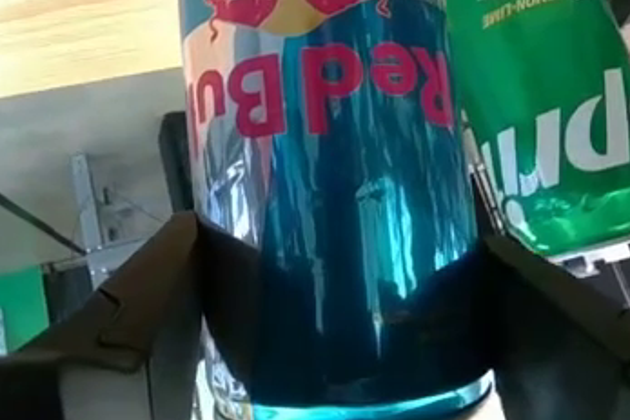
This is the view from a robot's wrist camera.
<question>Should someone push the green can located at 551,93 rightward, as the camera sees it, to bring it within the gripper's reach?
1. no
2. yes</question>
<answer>1.</answer>
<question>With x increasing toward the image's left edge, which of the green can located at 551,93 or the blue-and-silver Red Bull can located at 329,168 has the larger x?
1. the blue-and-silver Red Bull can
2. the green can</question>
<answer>1.</answer>
